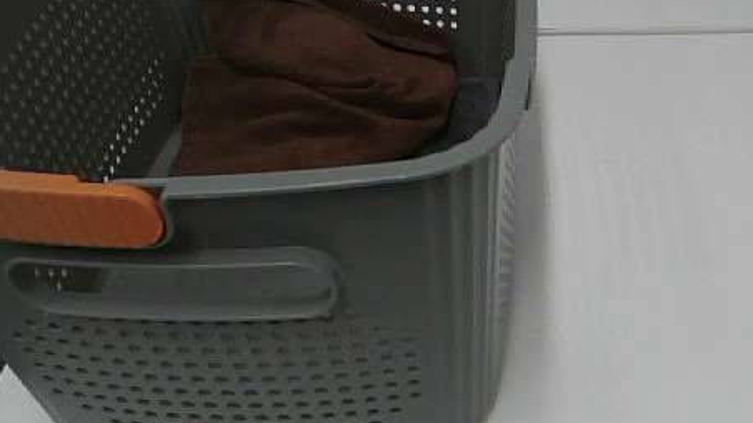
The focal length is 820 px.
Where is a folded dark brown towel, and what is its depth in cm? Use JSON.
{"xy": [317, 84], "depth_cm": 48.5}
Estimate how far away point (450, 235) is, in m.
0.27
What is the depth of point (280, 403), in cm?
33.9
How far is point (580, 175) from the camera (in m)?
0.51
